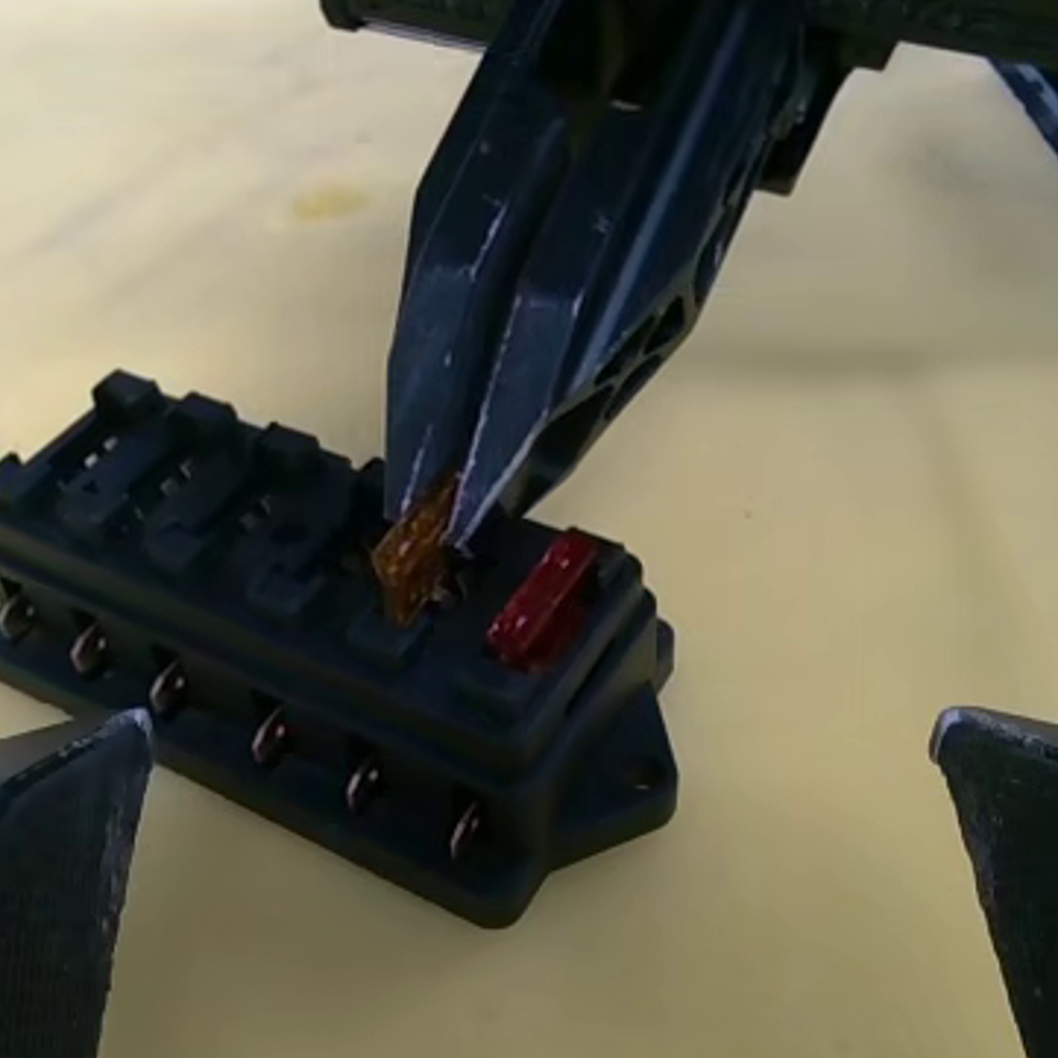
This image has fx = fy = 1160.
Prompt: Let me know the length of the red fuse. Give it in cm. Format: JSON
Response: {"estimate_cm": 1.7}

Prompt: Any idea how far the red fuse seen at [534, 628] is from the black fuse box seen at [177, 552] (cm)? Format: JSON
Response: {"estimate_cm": 4.9}

